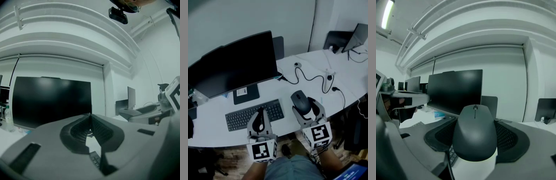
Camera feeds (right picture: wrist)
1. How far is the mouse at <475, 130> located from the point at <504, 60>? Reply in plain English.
A straight line from the mouse at <475, 130> to the point at <504, 60> would be 0.877 meters long.
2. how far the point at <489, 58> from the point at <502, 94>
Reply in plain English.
Taking depth into account, the point at <489, 58> and the point at <502, 94> are 0.528 meters apart.
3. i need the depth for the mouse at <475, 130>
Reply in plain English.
From the lens, the mouse at <475, 130> is about 0.067 meters away.
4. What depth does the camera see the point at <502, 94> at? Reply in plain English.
The depth of the point at <502, 94> is 0.651 meters.
